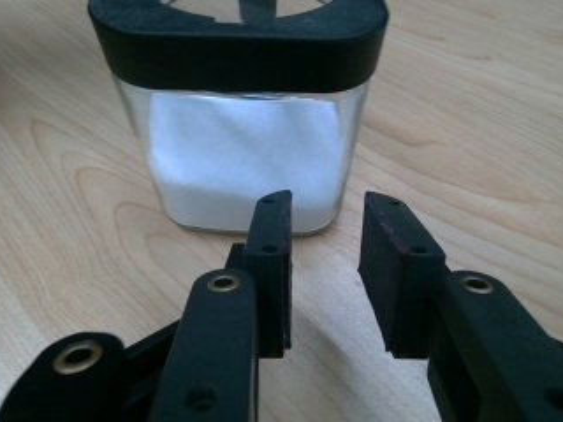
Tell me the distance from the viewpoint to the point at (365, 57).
About 9.0cm.

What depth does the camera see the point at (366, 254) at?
About 9.7cm.

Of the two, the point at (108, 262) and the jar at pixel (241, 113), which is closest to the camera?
The jar at pixel (241, 113).

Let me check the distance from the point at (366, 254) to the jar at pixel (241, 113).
About 5.2cm.

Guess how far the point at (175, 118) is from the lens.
About 10.5cm.

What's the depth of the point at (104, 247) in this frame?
About 14.6cm.

